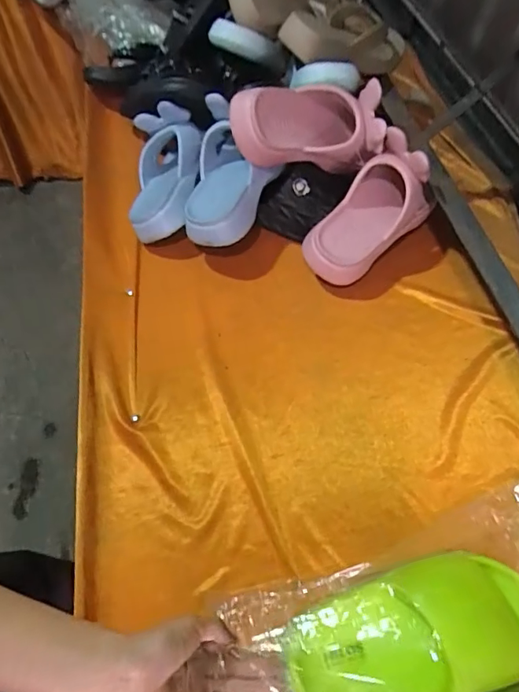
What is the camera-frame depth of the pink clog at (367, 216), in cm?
63.1
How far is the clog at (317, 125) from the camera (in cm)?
62.0
